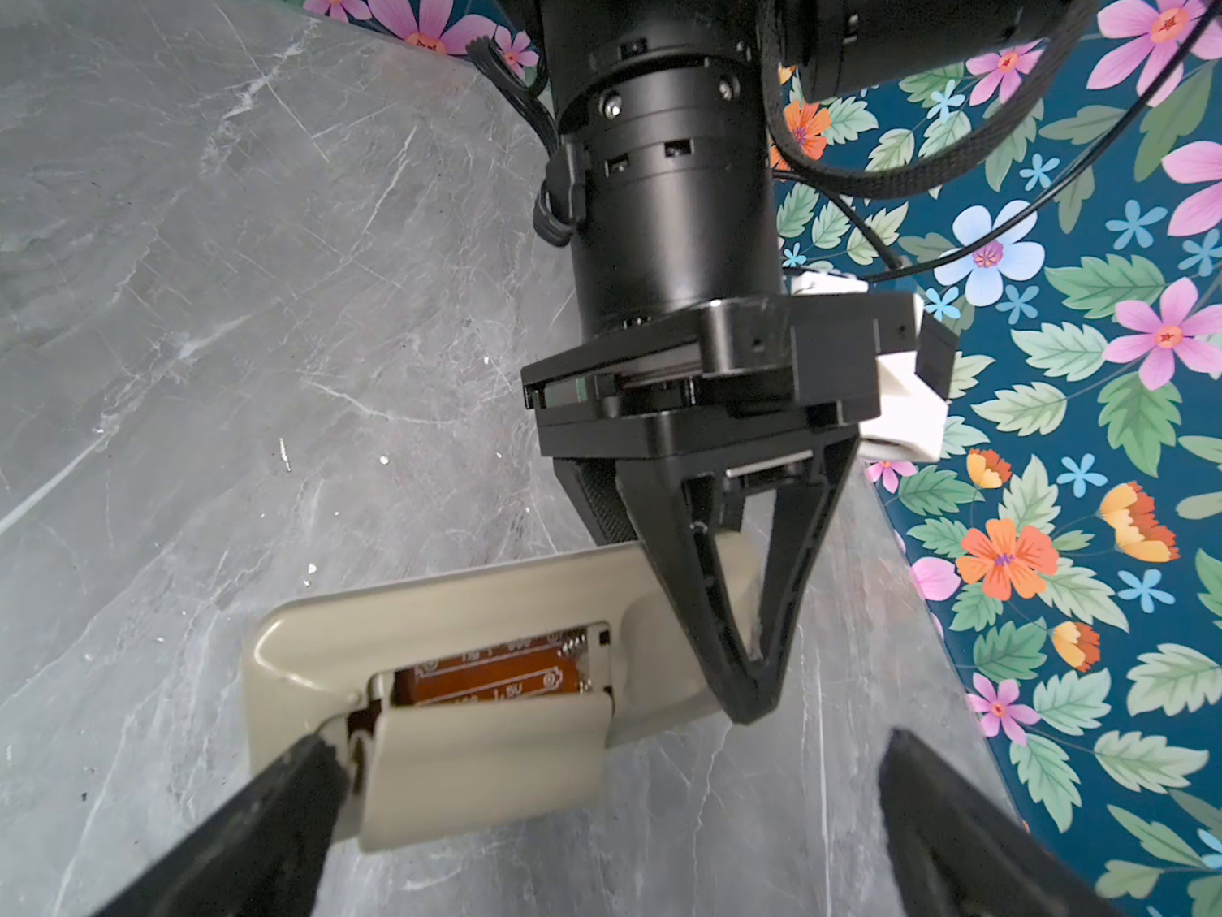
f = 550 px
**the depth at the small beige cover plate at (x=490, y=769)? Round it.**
12 centimetres

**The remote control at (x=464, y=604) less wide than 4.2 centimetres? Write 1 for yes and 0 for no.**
0

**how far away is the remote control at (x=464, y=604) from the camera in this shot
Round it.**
12 centimetres

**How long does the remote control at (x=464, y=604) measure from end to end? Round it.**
10 centimetres

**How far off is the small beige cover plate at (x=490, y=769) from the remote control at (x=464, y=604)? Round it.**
3 centimetres

